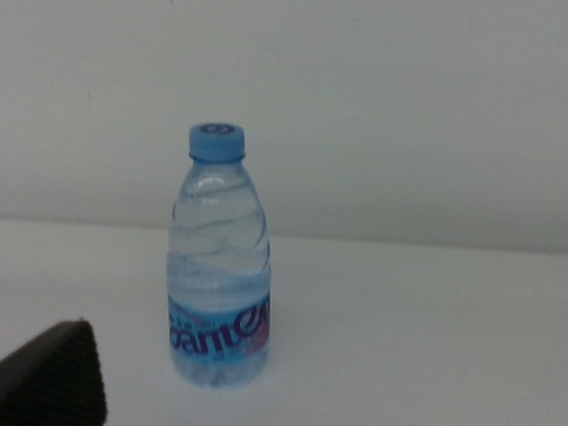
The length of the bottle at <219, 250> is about 17 centimetres.
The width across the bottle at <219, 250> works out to 6 centimetres.
